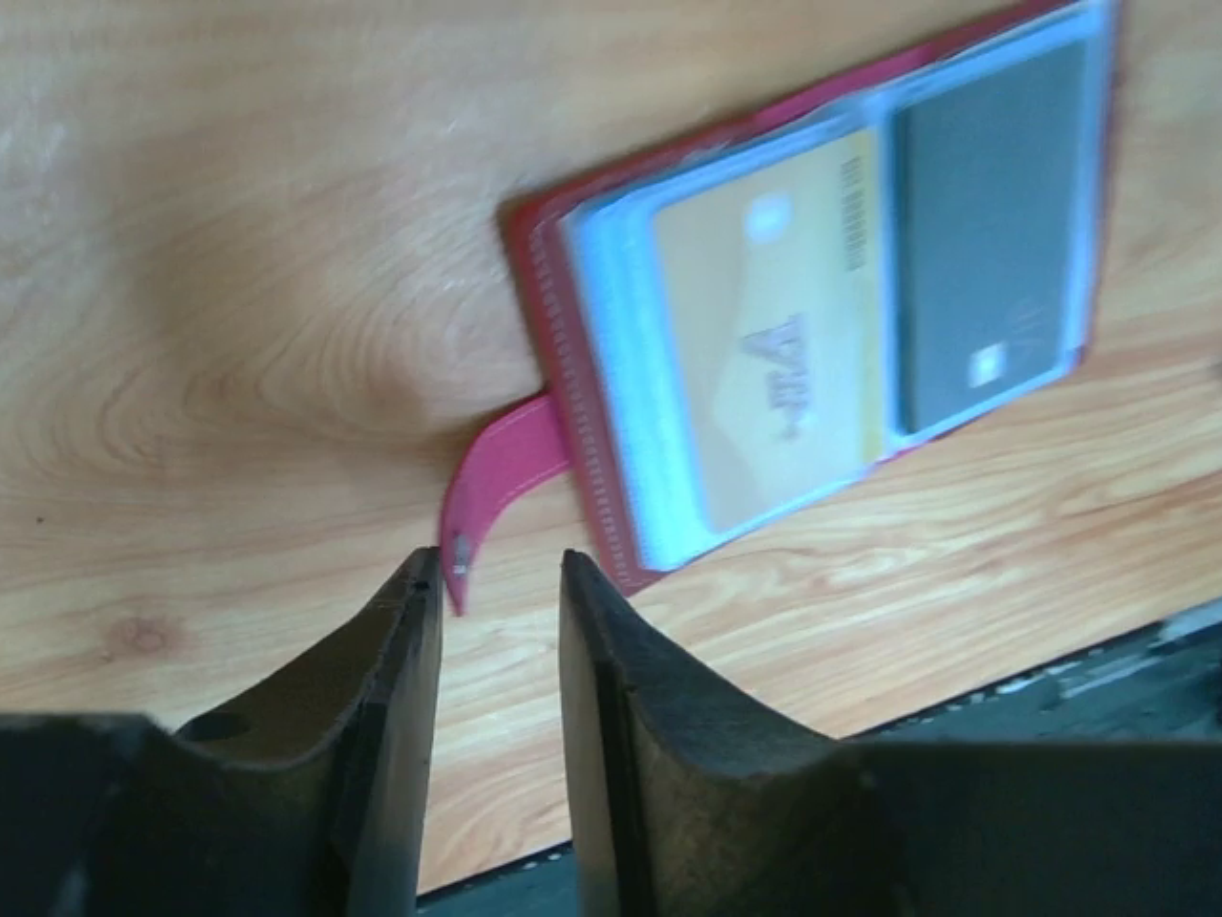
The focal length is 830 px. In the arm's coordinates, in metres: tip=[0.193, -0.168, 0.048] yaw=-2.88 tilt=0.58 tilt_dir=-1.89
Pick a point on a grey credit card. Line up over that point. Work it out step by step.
Grey credit card: pixel (984, 138)
Spot straight below the gripper: (441, 479)
Gap right in the image ≈ 0.127 m
Gap up in the image ≈ 0.072 m
Image right, in the arm's axes = (cos(yaw), sin(yaw)) = (cos(-2.88), sin(-2.88)) = (-0.966, -0.259)
Image up, in the arm's axes = (-sin(yaw), cos(yaw)) = (0.259, -0.966)
Move = gap right · image right + gap up · image up = 0.127 · (-0.966, -0.259) + 0.072 · (0.259, -0.966) = (-0.104, -0.102) m
Target = tip + move = (0.193, -0.168) + (-0.104, -0.102) = (0.089, -0.270) m
Distance to move = √((-0.104)² + (-0.102)²) = 0.146 m
Lined up before moving (within 0.02 m)? 0.146 ≥ 0.02, so no
